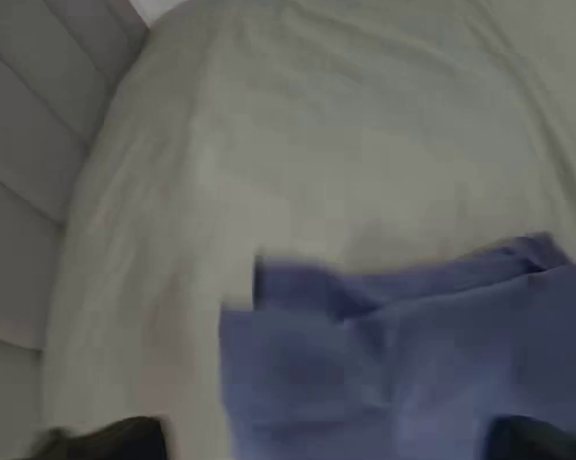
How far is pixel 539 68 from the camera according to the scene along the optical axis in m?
0.242

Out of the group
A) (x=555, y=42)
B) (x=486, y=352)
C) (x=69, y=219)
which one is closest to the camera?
(x=486, y=352)

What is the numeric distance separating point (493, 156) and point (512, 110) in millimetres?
62

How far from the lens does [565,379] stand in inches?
4.58

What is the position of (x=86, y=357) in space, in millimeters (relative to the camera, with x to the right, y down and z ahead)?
(-215, 124, 285)

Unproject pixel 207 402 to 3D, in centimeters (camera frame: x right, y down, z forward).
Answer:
(-6.2, 12.4, 21.3)

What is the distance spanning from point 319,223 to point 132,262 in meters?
0.198

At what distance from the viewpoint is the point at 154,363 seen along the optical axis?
0.803 ft

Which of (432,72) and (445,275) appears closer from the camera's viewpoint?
(445,275)

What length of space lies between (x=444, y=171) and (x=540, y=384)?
16.3 cm

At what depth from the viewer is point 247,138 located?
1.073 feet

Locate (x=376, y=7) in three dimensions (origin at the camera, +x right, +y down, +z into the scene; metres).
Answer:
(0.113, -0.319, 0.387)

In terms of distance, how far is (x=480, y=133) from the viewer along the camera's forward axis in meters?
0.231

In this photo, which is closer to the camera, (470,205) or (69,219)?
(470,205)

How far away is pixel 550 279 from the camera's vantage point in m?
0.152

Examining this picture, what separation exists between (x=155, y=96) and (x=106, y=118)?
0.094 m

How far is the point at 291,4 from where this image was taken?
1.591 ft

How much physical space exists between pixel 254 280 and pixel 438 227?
0.136 meters

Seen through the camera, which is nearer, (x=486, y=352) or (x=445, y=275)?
(x=486, y=352)

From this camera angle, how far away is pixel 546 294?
0.147 metres

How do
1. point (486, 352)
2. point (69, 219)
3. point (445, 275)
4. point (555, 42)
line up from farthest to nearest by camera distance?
point (69, 219) → point (555, 42) → point (445, 275) → point (486, 352)

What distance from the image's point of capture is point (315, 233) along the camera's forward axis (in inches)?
9.52

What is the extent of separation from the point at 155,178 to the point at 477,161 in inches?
12.88
